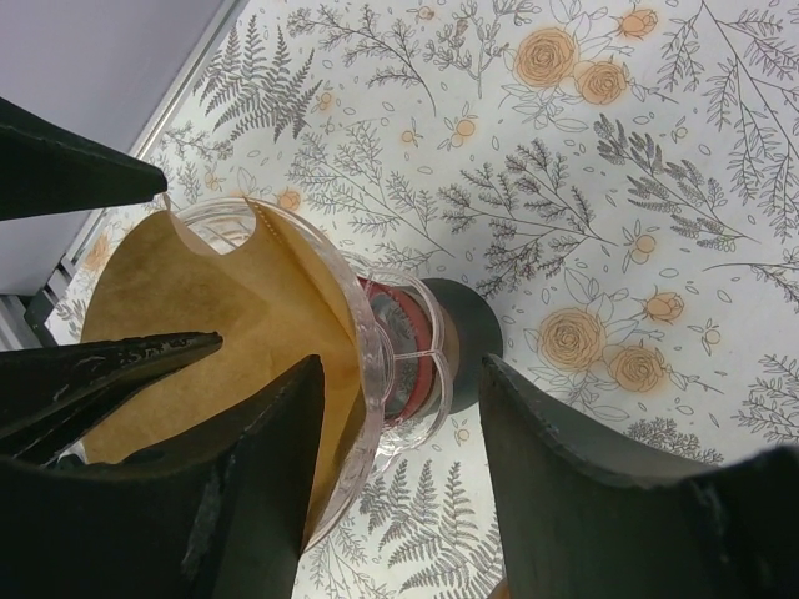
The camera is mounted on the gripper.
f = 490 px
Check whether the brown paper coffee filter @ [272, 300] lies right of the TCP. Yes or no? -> No.
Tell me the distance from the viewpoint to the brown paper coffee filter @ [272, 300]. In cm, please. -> The depth is 15.4 cm.
